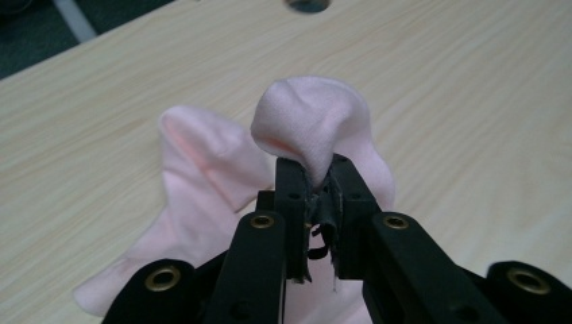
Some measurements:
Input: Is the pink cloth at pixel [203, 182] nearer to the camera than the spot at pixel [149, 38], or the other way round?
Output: pink cloth at pixel [203, 182]
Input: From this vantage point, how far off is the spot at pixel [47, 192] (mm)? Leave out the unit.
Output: 204
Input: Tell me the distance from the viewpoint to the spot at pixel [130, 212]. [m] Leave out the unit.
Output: 0.198
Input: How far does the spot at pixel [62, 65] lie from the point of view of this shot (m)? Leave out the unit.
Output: 0.259
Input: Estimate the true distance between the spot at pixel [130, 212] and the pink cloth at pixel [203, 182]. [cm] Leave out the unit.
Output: 5.2
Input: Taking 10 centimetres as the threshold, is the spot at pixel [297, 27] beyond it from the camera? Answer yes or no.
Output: Yes
